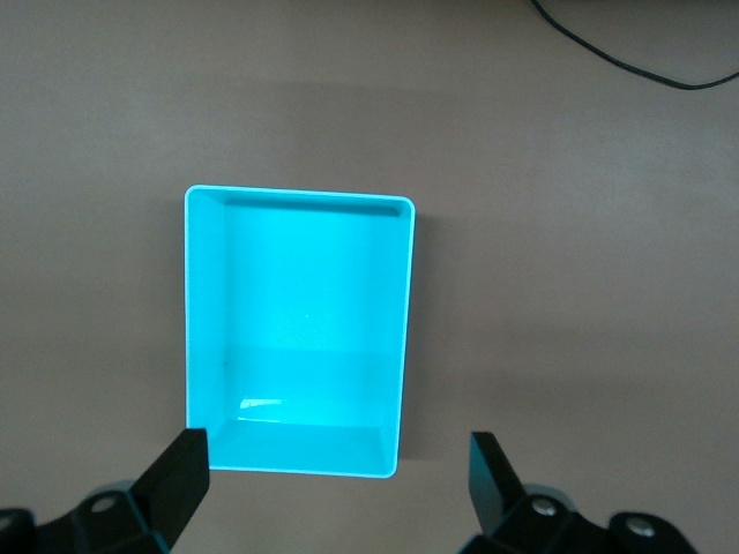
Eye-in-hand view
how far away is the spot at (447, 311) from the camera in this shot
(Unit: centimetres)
54.0
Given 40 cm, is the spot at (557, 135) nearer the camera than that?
nope
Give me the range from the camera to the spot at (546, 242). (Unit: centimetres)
52.7
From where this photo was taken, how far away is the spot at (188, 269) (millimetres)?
445
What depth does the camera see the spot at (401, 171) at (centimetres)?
51.6
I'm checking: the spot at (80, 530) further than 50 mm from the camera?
yep
